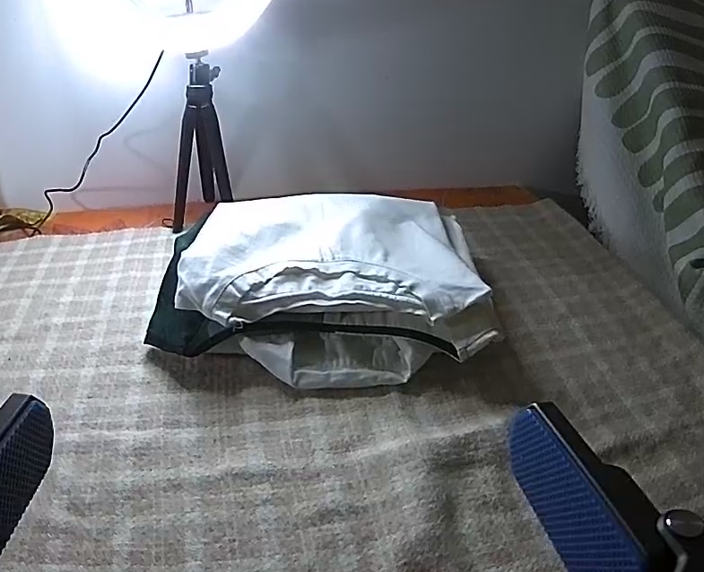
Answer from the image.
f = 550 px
[INFO] the bed at 185,532 range from camera: 327 millimeters
[INFO] less depth (point 235,105 vs point 228,3): point 228,3
[INFO] 3D distance between point 235,105 and the bed at 185,532: 546 millimeters
[INFO] direct distance point 2,324–point 281,191: 427 millimeters
[INFO] camera depth of point 144,296: 548 millimeters
[INFO] shallower of point 107,351 and point 577,212: point 107,351
[INFO] point 2,324 depth value: 487 millimeters
[INFO] estimated 3D distance, point 144,296 to point 228,3: 335 millimeters
